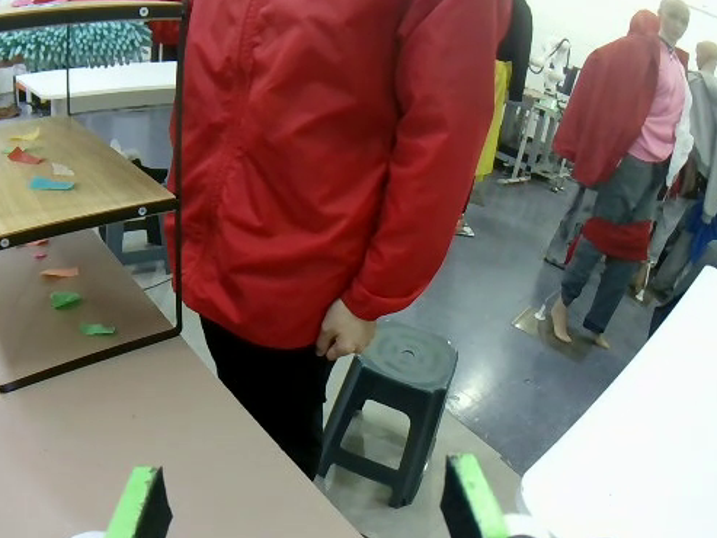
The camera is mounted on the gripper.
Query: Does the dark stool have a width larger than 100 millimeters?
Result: Yes.
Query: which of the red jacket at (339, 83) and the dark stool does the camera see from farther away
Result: dark stool
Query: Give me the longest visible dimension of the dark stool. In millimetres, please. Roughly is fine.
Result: 421
